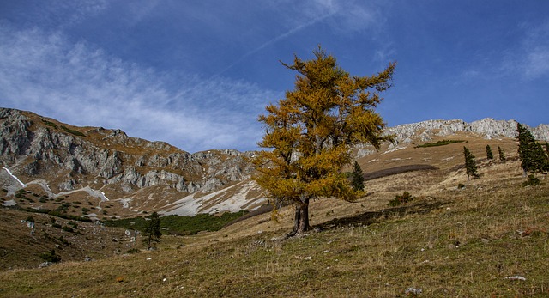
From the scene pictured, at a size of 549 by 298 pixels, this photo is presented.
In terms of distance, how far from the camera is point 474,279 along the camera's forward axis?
789 cm

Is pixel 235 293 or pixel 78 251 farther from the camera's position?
pixel 78 251

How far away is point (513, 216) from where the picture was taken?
45.3ft

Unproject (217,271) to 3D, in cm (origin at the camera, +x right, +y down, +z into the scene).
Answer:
(-247, 531, 1370)

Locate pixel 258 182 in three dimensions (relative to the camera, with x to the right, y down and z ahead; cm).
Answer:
(-102, 215, 2031)

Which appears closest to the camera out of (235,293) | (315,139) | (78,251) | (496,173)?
(235,293)

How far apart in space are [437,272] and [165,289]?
9441 mm

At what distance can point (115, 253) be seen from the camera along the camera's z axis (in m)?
38.0

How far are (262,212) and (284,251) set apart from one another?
5312 centimetres

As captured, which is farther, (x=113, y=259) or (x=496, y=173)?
(x=496, y=173)

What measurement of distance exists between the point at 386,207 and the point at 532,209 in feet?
45.2

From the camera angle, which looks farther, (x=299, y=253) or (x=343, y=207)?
(x=343, y=207)

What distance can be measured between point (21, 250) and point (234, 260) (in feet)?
82.4

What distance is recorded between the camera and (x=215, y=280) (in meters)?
12.1

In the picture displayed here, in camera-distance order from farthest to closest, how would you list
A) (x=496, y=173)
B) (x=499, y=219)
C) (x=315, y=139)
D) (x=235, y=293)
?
(x=496, y=173), (x=315, y=139), (x=499, y=219), (x=235, y=293)

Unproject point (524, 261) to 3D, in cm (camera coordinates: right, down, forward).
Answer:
(681, 306, 861)

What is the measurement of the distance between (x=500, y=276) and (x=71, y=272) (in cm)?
2194

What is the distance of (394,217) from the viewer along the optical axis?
20438 mm

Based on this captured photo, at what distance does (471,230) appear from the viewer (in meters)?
12.9

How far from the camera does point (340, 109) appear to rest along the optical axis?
21.8 m

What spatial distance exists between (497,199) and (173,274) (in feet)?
62.6

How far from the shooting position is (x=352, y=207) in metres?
36.0

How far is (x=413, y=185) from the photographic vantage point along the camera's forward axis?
173 feet
